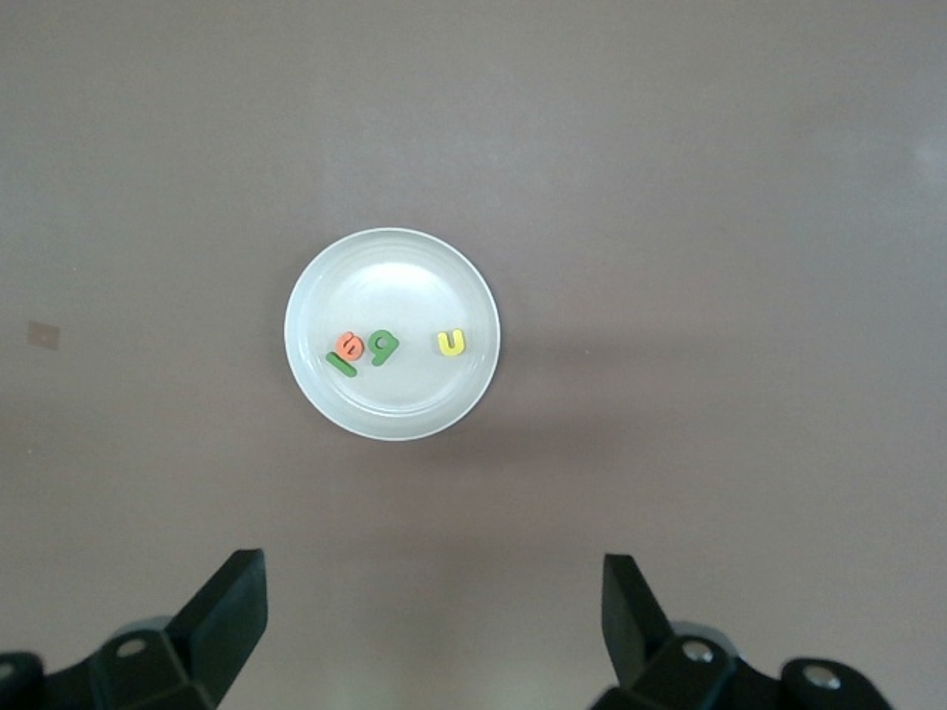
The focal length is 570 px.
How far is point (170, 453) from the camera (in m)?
0.57
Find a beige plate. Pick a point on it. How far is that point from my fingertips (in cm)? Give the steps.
Where the fingertips would meet: at (439, 565), depth ≈ 16.4 cm
Beige plate: at (392, 414), depth ≈ 55.2 cm
Ahead = object depth − fingertip depth = 55.2 − 16.4 = 38.8 cm
Right of the fingertips ≈ -7.0 cm
Down from the fingertips ≈ -0.4 cm
Straight-line distance = √(ahead² + right² + down²) = √(38.8² + (-7.0)² + (-0.4)²) = 39.4 cm
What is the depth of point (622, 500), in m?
0.57
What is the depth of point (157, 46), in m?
0.50
